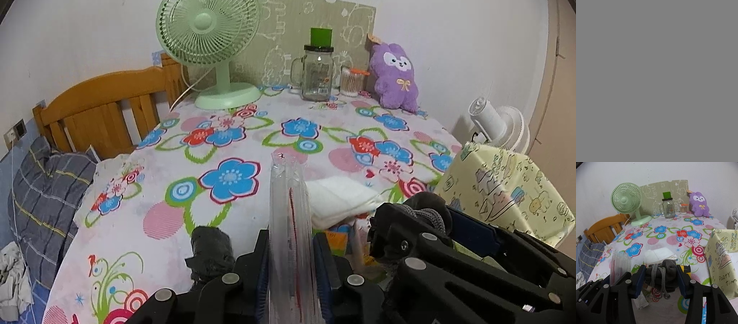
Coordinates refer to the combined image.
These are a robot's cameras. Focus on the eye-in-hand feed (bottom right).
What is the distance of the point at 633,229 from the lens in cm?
49.4

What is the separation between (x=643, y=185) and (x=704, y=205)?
1.622ft

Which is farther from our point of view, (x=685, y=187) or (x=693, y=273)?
(x=685, y=187)

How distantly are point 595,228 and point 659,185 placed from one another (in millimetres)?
920

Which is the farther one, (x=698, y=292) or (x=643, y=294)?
(x=643, y=294)

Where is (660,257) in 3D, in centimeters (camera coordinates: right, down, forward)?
(1.1, 4.1, 21.5)

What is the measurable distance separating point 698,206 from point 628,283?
552 mm

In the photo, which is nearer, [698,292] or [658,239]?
[698,292]

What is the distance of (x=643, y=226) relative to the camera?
1.617 feet

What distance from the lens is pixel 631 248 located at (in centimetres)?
32.9

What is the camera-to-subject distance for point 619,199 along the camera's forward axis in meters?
0.37

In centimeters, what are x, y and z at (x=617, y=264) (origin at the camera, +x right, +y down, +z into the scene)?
(-7.3, 3.8, 12.2)

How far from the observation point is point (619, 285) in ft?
0.23

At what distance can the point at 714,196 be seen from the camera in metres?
0.43

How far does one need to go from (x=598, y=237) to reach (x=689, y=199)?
1174 mm

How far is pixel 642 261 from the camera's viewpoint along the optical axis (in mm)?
255

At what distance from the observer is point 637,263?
25.6cm
